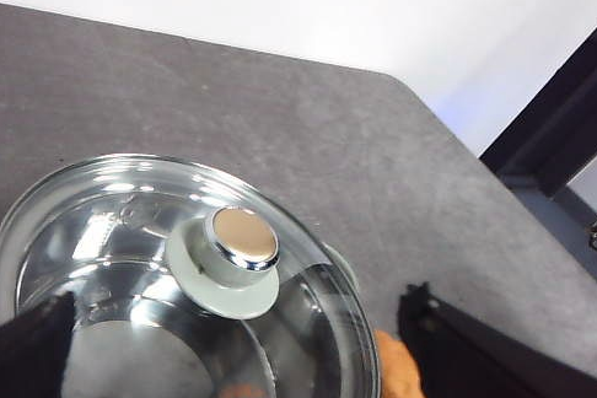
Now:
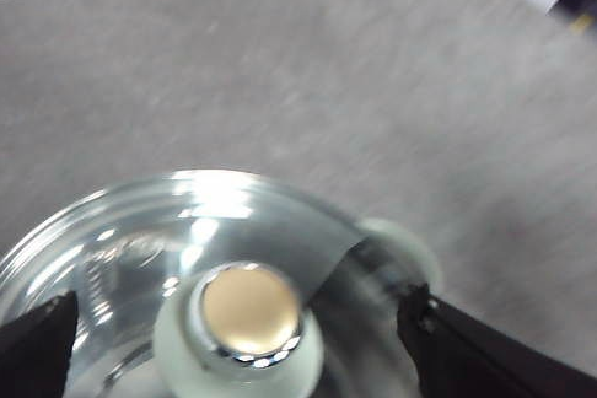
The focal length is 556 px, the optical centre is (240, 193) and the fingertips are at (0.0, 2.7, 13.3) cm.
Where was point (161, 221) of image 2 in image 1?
[165, 194]
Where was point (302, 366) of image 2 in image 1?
[266, 290]
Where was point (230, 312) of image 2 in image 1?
[231, 233]
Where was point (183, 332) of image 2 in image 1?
[189, 248]
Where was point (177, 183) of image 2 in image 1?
[184, 169]
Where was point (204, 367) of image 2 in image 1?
[200, 270]
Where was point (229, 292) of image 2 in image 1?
[232, 221]
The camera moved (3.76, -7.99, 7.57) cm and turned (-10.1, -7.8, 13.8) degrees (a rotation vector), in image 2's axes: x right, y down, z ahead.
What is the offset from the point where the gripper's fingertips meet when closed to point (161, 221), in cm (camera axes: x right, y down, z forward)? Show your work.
Match in image 1: (165, 194)
Lens distortion: small
Corrected for the turn = (165, 194) rotated by (10.1, 7.8, -13.8) degrees = (231, 105)
Disparity in y = 105 - 221 = -116 px
Pixels from centre = 105 - 193 = -88 px
Depth = (focal length * move down - pixels from centre * move ahead) / disparity = (556 * (-7.99) - (-88) * 7.57) / (-116) = (-4442.44 - (-666.16)) / (-116) = -3776.28 / (-116) = 32.6 cm
Right of the camera = (x - centre x) * depth / focal length = (161 - 240) * 32.6 / 556 = -4.6 cm
Down from the camera = (y - centre y) * depth / focal length = (221 - 193) * 32.6 / 556 = 1.6 cm
Offset = (right, down, depth) - fingertips = (-4.6, 1.6, 32.6) - (0.0, 2.7, 13.3) = (-4.6, -1.1, 19.3) cm
Is that point where the fingertips would close? no
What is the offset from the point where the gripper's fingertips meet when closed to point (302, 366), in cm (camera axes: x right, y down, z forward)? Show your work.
Match in image 1: (266, 290)
Lens distortion: small
Corrected for the turn = (266, 290) rotated by (10.1, 7.8, -13.8) degrees = (352, 174)
Disparity in y = 174 - 366 = -192 px
Pixels from centre = 174 - 193 = -19 px
Depth = (focal length * move down - pixels from centre * move ahead) / disparity = (556 * (-7.99) - (-19) * 7.57) / (-192) = (-4442.44 - (-143.83)) / (-192) = -4298.61 / (-192) = 22.4 cm
Right of the camera = (x - centre x) * depth / focal length = (302 - 240) * 22.4 / 556 = 2.5 cm
Down from the camera = (y - centre y) * depth / focal length = (366 - 193) * 22.4 / 556 = 7.0 cm
Offset = (right, down, depth) - fingertips = (2.5, 7.0, 22.4) - (0.0, 2.7, 13.3) = (2.5, 4.3, 9.1) cm
Is that point where the fingertips would close? no
